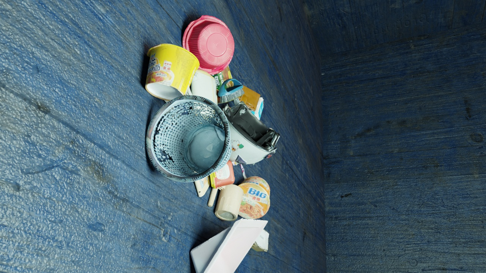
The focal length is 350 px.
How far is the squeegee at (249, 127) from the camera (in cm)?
137.2
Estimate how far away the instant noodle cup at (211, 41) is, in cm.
114.9
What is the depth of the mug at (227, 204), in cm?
121.0
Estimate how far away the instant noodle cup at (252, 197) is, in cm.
135.7
